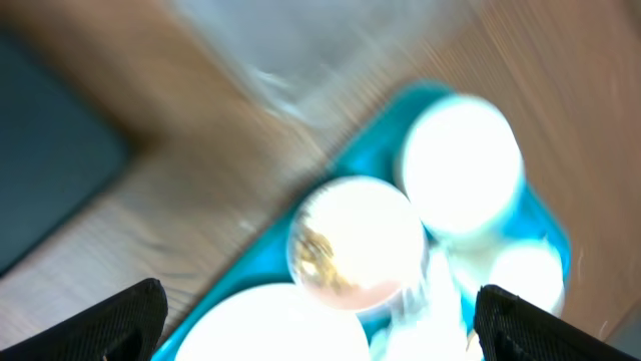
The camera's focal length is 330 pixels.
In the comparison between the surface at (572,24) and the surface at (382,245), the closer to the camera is the surface at (382,245).
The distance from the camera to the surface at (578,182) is 388 millimeters.
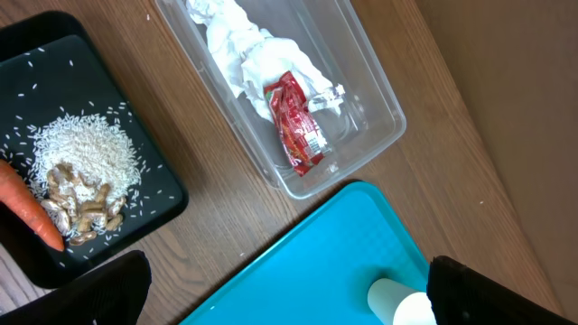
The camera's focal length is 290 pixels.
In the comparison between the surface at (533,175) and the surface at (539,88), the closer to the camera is the surface at (539,88).
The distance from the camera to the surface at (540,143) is 458 millimeters.
